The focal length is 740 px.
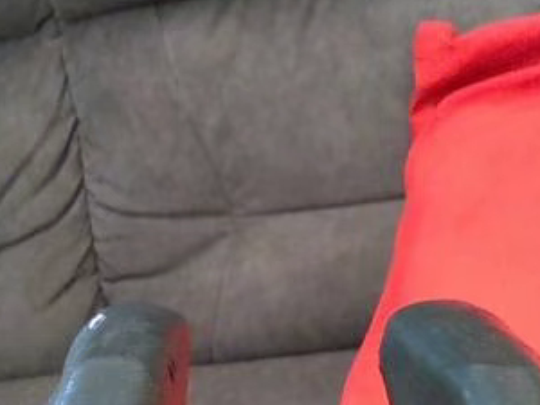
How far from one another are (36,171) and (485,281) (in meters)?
0.43

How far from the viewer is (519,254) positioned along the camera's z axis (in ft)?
1.35

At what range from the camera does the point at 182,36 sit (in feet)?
2.02

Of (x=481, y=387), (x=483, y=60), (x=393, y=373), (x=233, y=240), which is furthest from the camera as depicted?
(x=233, y=240)

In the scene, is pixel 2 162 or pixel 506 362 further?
pixel 2 162

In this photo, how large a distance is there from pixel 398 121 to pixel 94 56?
0.877 feet

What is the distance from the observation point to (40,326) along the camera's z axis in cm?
68.2

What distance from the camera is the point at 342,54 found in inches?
22.82

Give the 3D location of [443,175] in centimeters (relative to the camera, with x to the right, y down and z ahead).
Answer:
(11.5, -1.7, 49.5)

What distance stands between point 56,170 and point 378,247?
29.9 centimetres

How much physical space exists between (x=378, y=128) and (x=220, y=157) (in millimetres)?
132

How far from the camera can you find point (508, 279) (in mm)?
400

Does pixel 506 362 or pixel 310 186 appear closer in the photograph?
pixel 506 362

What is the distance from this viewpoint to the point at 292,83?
59.1 centimetres

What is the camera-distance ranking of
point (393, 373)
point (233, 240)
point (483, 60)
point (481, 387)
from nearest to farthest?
point (481, 387)
point (393, 373)
point (483, 60)
point (233, 240)

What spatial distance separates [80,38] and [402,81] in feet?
0.92

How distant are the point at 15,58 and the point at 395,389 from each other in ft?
2.09

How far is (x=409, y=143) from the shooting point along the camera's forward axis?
0.57 metres

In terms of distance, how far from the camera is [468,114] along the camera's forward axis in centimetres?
52.8

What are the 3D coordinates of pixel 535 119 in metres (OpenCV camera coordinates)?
(0.174, -0.054, 0.496)

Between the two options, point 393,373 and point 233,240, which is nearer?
point 393,373

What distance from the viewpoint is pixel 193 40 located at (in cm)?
61.2

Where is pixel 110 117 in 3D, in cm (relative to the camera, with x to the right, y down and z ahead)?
(-13.9, -7.3, 64.5)
